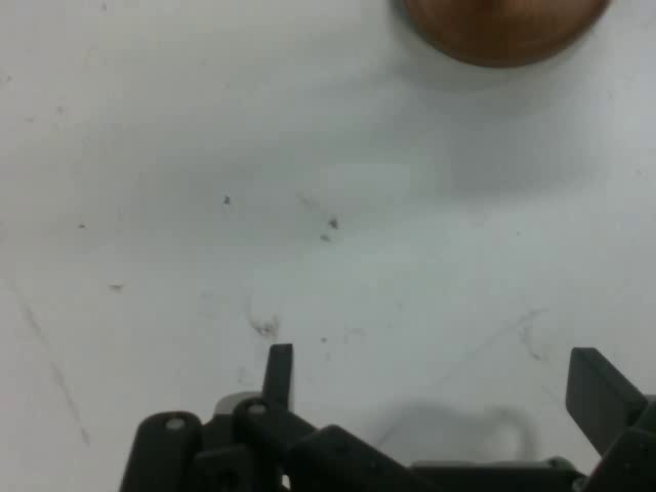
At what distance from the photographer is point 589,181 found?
15.51 inches

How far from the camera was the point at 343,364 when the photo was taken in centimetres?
39.8

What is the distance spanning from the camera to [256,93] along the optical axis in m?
0.445

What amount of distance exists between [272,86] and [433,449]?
10.54 inches

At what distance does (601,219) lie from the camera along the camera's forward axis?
1.274 ft

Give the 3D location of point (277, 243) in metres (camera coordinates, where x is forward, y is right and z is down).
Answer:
(0.420, -0.035, -0.001)

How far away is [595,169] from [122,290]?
0.323 m

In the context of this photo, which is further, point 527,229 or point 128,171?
point 128,171

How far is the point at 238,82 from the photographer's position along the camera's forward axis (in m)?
0.449

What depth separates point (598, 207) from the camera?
15.35 inches

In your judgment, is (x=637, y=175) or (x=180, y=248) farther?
(x=180, y=248)

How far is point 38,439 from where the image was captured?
1.385ft

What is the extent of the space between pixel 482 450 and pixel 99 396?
251 millimetres

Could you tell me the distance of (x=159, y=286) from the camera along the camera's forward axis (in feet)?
1.406

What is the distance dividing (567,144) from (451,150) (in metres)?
0.072

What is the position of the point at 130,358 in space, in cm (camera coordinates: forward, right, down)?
(42.2, -13.4, 7.7)

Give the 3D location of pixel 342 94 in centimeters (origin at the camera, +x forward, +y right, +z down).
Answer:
(43.4, 1.0, -10.5)

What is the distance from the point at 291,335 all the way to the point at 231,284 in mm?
55

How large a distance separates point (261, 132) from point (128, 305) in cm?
15.2

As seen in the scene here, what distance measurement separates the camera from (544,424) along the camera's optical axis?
37.2 centimetres

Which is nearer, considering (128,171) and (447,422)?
(447,422)
